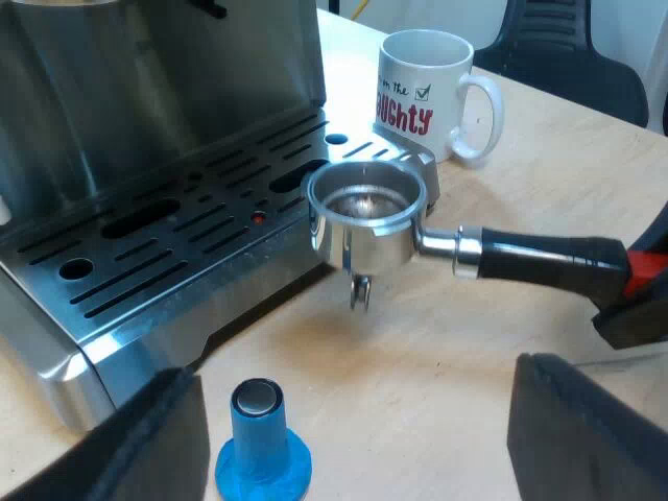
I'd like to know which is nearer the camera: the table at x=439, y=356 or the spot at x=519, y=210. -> The table at x=439, y=356
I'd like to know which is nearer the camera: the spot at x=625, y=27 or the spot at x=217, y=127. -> The spot at x=217, y=127
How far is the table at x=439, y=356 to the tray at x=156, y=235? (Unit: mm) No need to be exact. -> 199 mm
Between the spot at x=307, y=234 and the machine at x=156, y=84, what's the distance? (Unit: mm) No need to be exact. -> 144 mm
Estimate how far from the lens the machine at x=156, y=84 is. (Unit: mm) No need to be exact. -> 428 mm
